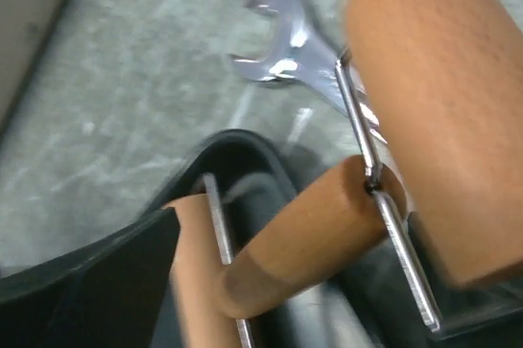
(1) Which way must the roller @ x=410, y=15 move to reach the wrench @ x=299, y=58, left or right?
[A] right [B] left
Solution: B
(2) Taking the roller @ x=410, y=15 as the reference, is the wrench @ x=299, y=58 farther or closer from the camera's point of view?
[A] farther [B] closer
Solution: A
